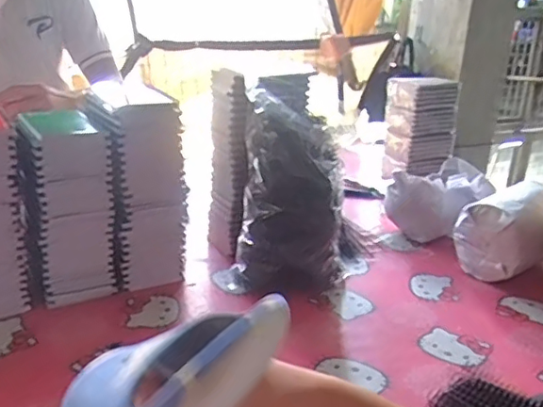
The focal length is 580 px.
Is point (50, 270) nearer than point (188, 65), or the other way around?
point (50, 270)

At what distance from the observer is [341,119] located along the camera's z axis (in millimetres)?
2354

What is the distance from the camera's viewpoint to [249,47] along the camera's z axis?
2.163 metres

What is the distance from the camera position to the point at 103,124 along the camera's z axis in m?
0.731

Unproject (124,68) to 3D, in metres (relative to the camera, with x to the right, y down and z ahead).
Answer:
(-0.473, -0.437, 1.874)

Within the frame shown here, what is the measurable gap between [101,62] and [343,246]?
0.724 metres

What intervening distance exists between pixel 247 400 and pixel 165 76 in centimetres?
171.1

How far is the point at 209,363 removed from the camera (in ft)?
0.697

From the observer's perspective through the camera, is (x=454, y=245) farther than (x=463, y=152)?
No

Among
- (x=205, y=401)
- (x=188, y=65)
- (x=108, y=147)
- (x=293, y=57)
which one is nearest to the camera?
(x=205, y=401)

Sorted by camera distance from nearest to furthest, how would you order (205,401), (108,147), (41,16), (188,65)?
(205,401), (108,147), (41,16), (188,65)

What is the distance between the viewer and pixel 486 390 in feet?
1.967

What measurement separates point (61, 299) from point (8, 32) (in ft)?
2.267

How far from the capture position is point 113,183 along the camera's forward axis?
0.738 metres

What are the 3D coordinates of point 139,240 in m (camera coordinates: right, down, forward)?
(-0.179, 0.050, 0.783)

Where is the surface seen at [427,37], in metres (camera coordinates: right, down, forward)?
(0.646, -0.689, 2.374)

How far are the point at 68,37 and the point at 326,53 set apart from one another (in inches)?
47.95

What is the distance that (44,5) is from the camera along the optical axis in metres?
1.220

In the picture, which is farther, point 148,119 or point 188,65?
point 188,65

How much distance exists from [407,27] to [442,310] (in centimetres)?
191.8

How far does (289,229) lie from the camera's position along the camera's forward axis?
77.3 cm

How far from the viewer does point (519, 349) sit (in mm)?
706

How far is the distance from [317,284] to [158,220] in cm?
23.9
